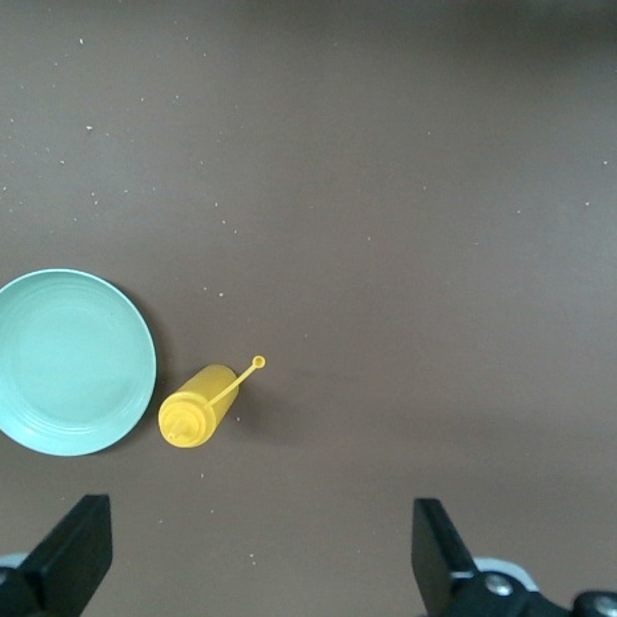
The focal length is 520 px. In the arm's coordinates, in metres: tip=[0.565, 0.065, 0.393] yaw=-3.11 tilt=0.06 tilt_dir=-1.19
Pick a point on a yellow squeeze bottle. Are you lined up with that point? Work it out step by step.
Yellow squeeze bottle: at (195, 409)
Where the gripper would land: (295, 356)
Gap right in the image ≈ -0.077 m
Gap up in the image ≈ -0.023 m
Image right, in the arm's axes = (cos(yaw), sin(yaw)) = (cos(-3.11), sin(-3.11)) = (-1.000, -0.032)
Image up, in the arm's axes = (-sin(yaw), cos(yaw)) = (0.032, -1.000)
Move = gap right · image right + gap up · image up = -0.077 · (-1.000, -0.032) + (-0.023) · (0.032, -1.000) = (0.076, 0.025) m
New position = tip + move = (0.565, 0.065) + (0.076, 0.025) = (0.641, 0.090) m
Length of the move = √(0.076² + 0.025²) = 0.080 m
Lined up (within 0.02 m)? 0.080 ≥ 0.02, so no
